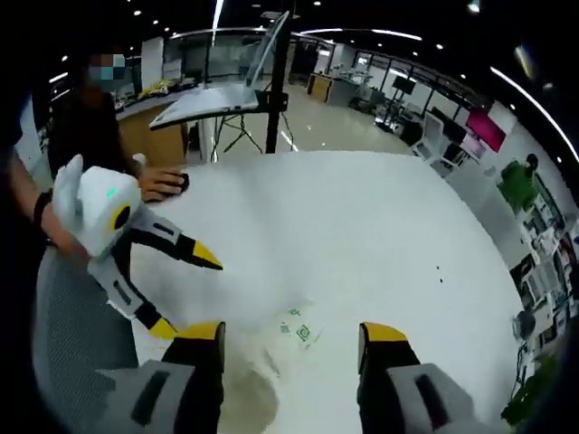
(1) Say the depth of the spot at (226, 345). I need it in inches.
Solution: roughly 8.4 in
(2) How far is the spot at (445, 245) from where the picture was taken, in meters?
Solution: roughly 0.405 m
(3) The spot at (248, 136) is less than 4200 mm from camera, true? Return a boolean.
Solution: true
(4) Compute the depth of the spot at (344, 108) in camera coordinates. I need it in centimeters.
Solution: roughly 385.9 cm
